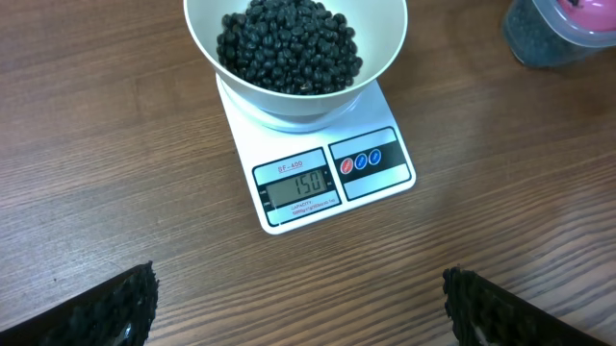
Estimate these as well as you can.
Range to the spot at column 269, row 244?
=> 0.280 metres
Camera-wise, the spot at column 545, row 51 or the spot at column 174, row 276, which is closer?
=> The spot at column 174, row 276
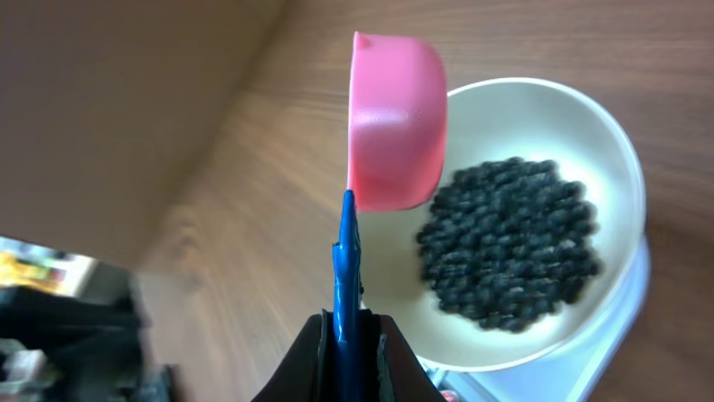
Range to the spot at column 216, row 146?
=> 0.802 metres
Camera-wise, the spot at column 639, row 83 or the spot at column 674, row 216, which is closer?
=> The spot at column 674, row 216
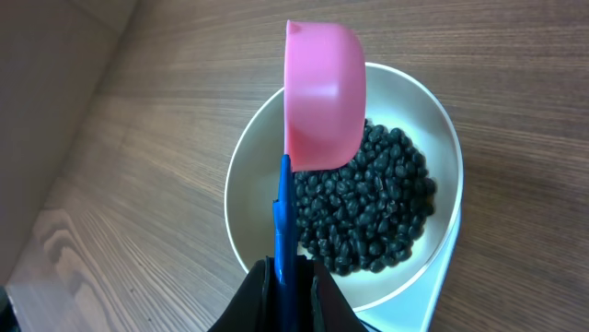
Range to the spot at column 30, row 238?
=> 0.702 metres
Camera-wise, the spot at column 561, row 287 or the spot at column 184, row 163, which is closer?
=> The spot at column 561, row 287
